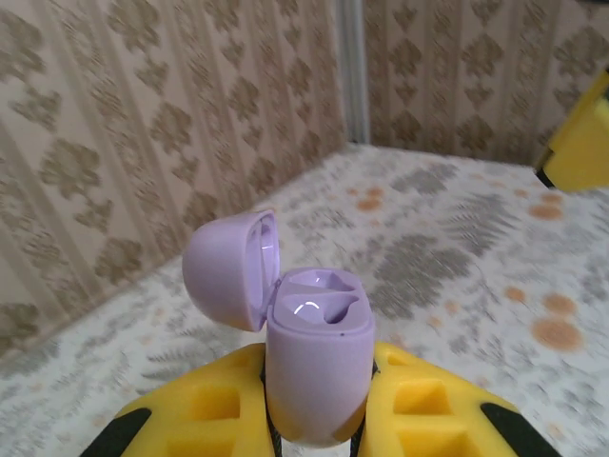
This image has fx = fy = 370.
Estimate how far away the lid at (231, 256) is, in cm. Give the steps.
Physical size ~ 2.1 cm
Endpoints: (231, 217), (231, 326)
Size in pixels = 326 - 217 = 109 px
Depth = focal length * physical size / size in pixels = 370 * 2.1 / 109 = 7.1 cm
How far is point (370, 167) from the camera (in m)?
0.690
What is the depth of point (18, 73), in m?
0.376
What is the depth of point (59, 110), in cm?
41.1
